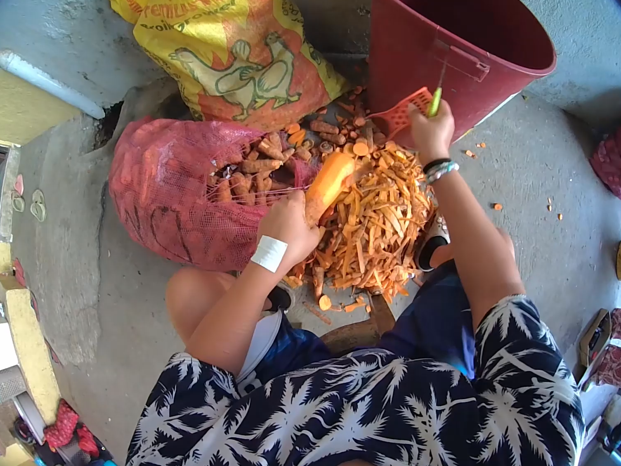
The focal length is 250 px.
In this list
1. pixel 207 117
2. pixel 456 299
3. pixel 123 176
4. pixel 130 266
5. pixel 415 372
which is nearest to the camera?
pixel 415 372

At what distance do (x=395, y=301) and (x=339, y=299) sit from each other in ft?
0.60

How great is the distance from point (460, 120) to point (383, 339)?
532 millimetres

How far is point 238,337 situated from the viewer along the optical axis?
289 millimetres

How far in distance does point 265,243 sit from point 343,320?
56.8cm

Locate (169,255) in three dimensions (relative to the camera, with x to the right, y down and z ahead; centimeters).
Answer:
(-42.1, 6.7, 67.2)

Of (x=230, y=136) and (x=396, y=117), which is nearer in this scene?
(x=396, y=117)

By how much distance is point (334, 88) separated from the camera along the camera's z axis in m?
0.74

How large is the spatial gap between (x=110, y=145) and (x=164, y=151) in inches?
26.53

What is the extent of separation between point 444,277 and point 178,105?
1.23 metres

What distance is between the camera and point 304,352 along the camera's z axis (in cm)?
39.0

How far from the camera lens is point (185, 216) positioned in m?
0.59

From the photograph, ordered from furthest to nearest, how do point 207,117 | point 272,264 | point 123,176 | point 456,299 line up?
point 207,117
point 123,176
point 456,299
point 272,264

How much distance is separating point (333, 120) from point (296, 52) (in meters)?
0.29

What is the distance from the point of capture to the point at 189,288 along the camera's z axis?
332 millimetres

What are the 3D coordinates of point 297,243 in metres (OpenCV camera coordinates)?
(-0.016, 0.012, 0.311)

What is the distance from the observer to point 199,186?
61.2cm

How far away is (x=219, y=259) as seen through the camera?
667 millimetres

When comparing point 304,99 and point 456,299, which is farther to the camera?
point 304,99

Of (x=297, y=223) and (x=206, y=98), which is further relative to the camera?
(x=206, y=98)

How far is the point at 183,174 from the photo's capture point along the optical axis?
60.8 cm

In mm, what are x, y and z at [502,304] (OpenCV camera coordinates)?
(221, 80, 221)

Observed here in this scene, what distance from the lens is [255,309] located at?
30.1cm
